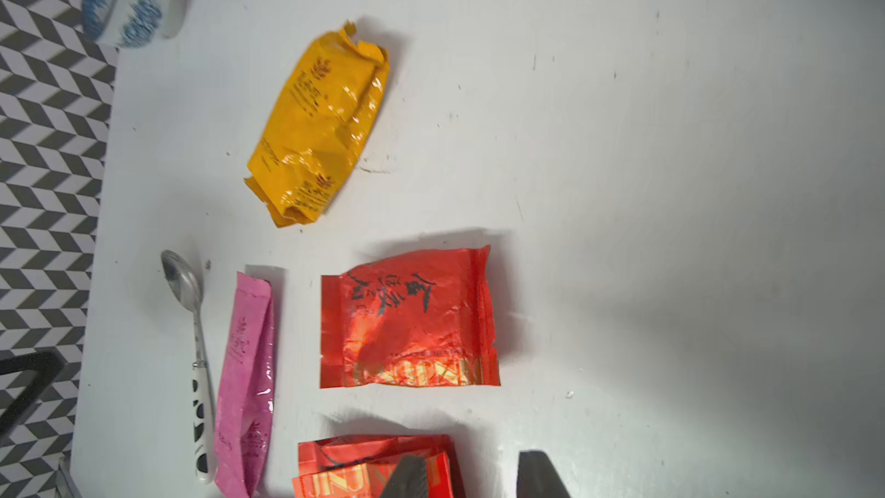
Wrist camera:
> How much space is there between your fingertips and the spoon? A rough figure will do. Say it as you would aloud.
thirty-one centimetres
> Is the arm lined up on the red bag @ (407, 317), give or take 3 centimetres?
yes
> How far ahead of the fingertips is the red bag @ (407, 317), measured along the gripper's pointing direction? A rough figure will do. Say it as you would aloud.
seven centimetres
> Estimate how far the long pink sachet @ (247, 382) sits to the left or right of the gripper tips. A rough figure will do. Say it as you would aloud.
thirteen centimetres left
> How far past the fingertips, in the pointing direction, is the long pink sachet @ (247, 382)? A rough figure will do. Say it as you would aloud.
twelve centimetres
